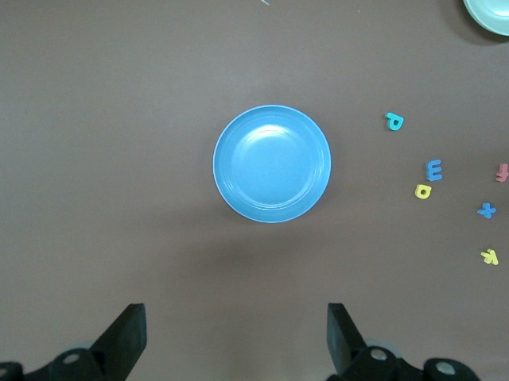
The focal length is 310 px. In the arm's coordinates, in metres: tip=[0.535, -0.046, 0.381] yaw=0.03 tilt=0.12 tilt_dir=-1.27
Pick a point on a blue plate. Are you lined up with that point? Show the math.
Blue plate: at (271, 166)
Where the gripper would land: (243, 184)
Offset right in the picture: about 0.049 m
Offset up in the picture: about 0.031 m
Picture right, in the arm's axes = (cos(yaw), sin(yaw)) = (cos(0.03), sin(0.03)) = (1.000, 0.030)
Picture up, in the arm's axes = (-sin(yaw), cos(yaw)) = (-0.030, 1.000)
Move = offset right * picture right + offset up * picture up = 0.049 * (1.000, 0.030) + 0.031 * (-0.030, 1.000) = (0.048, 0.032) m
New position = tip + move = (0.535, -0.046) + (0.048, 0.032) = (0.583, -0.014) m
Length of the move = sqrt(0.048^2 + 0.032^2) = 0.058 m
Lined up (within 0.02 m)? 0.058 >= 0.02, so no
